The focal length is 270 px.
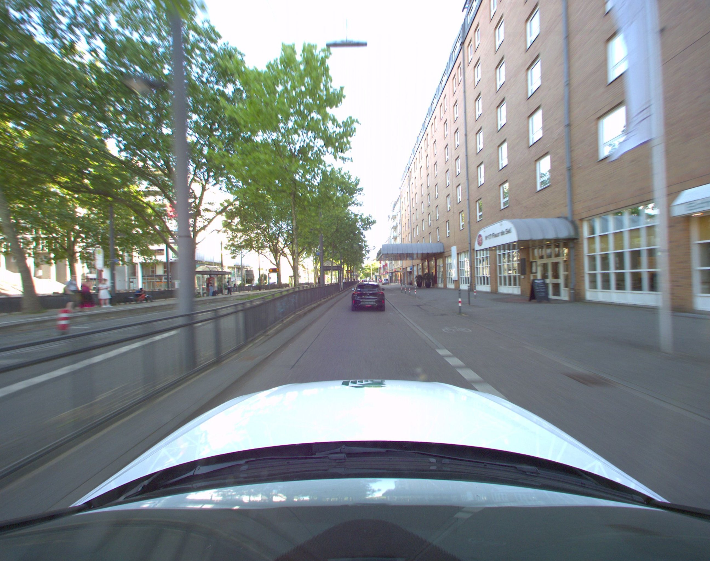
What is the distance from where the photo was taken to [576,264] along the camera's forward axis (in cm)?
1235

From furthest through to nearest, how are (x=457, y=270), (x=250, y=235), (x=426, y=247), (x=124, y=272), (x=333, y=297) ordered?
(x=124, y=272)
(x=250, y=235)
(x=426, y=247)
(x=457, y=270)
(x=333, y=297)

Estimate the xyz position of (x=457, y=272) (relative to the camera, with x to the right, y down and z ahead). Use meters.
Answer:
(10.10, -0.66, 27.57)

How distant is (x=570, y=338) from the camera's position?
612cm

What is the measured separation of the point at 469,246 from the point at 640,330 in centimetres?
1891

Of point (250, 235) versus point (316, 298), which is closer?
point (316, 298)

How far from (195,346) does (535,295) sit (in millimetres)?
14727

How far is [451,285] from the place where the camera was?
99.8 ft

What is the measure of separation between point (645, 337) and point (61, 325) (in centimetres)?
1518

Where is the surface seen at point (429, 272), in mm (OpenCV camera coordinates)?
(10284, -878, 39378)

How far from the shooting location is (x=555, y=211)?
534 inches

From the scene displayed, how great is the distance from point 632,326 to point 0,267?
102 metres

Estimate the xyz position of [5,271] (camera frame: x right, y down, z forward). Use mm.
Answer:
(-78115, -1555, 58567)

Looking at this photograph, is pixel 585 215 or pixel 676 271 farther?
pixel 585 215

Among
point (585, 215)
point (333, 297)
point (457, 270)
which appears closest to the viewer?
point (585, 215)

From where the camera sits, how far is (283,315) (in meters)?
8.08

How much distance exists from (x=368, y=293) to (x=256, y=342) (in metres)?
7.06

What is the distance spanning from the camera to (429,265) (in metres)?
39.4

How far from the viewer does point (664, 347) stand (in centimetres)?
484

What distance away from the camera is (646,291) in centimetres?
959

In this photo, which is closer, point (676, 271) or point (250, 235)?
point (676, 271)

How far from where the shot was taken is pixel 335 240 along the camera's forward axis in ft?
74.6

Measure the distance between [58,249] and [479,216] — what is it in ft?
158
